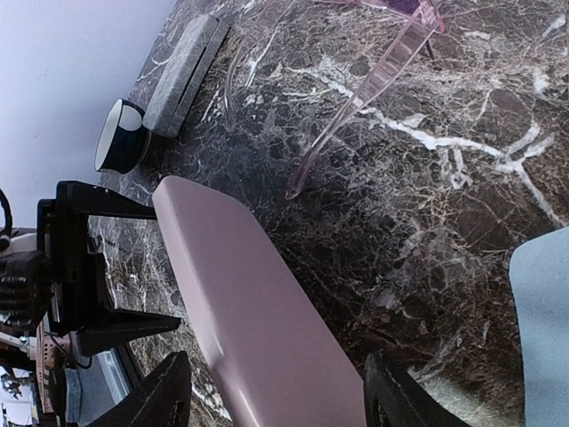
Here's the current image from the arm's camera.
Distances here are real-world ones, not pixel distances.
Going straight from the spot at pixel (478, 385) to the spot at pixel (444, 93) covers 14.7 cm.
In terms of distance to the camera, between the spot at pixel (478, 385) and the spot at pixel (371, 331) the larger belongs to the spot at pixel (371, 331).
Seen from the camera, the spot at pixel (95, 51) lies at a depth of 54.7 cm.
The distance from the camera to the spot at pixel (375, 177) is 16.2 cm.
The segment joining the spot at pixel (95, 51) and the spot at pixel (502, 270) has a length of 78.6 cm.
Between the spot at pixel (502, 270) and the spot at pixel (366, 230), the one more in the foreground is the spot at pixel (502, 270).
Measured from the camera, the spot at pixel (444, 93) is 13.9 cm away.
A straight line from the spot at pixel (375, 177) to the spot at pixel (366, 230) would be 3.0 cm long.
